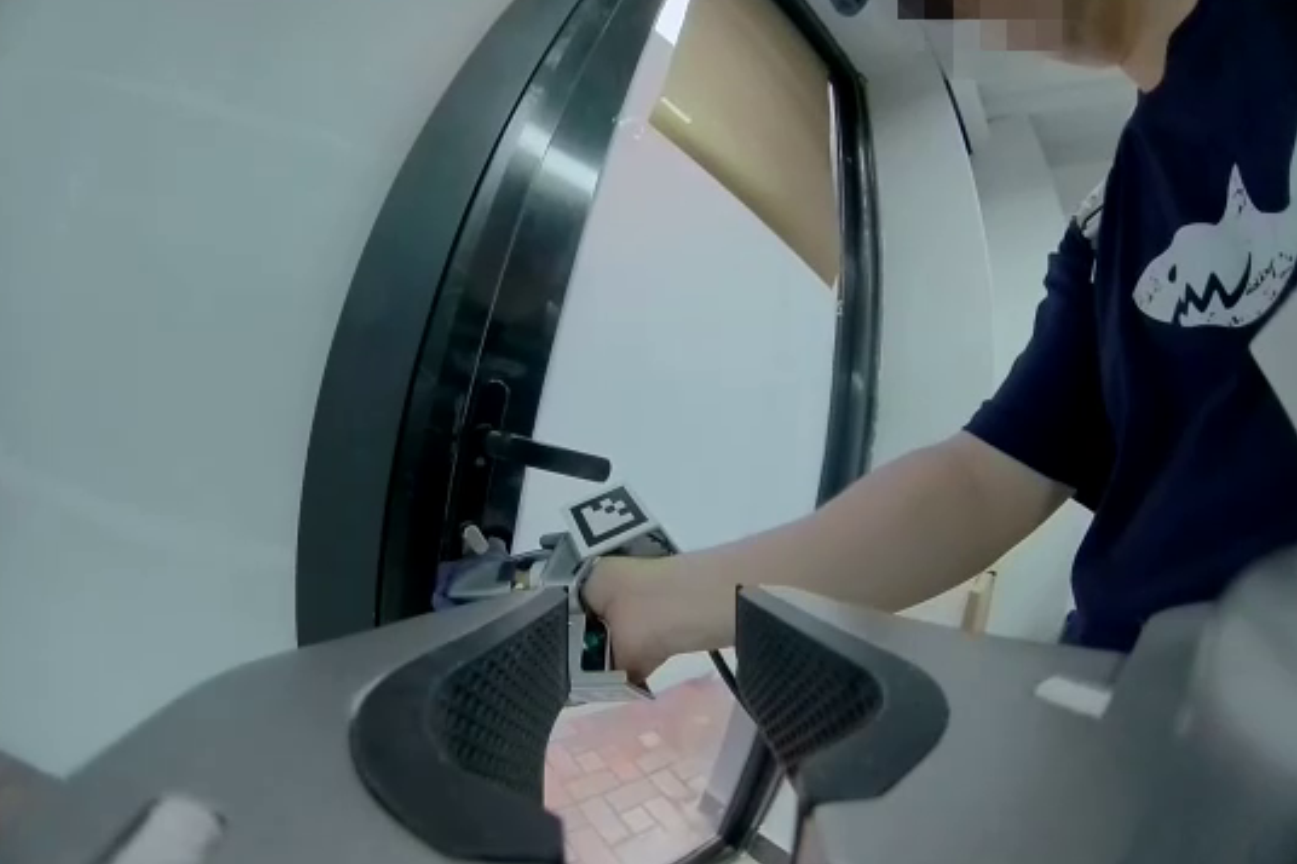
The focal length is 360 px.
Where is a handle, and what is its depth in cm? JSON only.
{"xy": [548, 461], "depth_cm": 30.4}
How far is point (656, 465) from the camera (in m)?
0.476
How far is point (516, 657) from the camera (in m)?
0.065
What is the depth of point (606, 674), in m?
0.219
